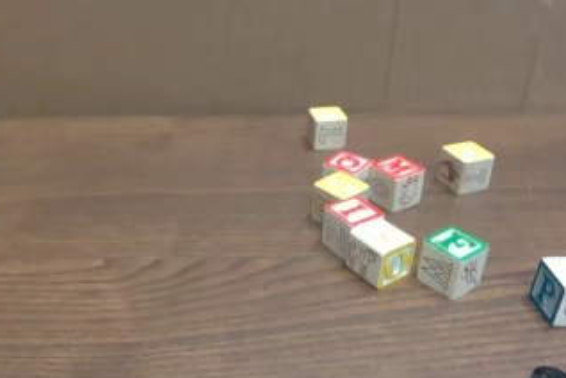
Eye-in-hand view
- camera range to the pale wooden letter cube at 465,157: 456mm
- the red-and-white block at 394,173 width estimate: 40mm
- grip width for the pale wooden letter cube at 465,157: 39mm
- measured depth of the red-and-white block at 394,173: 434mm
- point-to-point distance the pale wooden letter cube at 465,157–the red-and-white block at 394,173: 68mm
